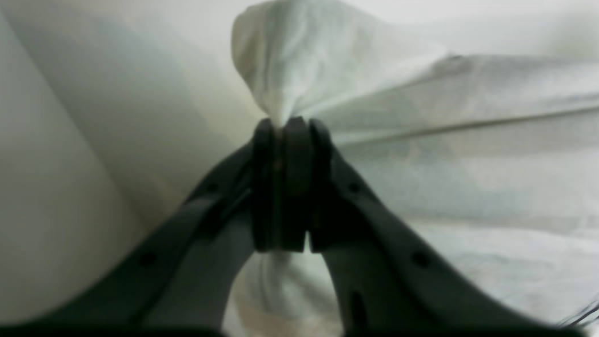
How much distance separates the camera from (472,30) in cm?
48.0

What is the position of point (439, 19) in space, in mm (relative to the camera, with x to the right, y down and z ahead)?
(215, -231, 478)

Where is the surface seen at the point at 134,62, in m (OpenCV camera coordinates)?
(-0.318, -0.204, 0.576)

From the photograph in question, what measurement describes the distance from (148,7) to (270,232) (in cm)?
55.2

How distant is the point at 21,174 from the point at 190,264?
2.355 ft

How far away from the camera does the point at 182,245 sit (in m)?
0.065

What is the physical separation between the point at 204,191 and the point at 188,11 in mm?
523

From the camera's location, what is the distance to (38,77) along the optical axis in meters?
0.601

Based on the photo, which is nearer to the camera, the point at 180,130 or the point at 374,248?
the point at 374,248

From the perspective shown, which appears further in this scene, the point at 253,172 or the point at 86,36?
the point at 86,36

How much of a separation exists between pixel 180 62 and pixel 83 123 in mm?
318

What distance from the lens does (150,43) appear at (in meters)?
0.547

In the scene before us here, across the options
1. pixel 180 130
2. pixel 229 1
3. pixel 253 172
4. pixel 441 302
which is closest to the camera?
pixel 441 302

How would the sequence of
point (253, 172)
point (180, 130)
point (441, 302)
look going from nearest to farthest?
point (441, 302), point (253, 172), point (180, 130)

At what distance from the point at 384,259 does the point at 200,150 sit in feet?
2.316

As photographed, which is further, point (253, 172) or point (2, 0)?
point (2, 0)

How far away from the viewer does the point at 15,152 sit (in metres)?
0.558

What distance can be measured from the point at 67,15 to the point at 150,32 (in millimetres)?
151

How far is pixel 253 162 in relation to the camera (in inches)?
3.79

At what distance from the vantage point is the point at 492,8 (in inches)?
18.23

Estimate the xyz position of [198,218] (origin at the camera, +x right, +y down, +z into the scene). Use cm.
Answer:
(-2.4, 1.2, 7.2)

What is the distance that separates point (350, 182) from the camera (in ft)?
0.297

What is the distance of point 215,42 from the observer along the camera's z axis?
0.536 meters
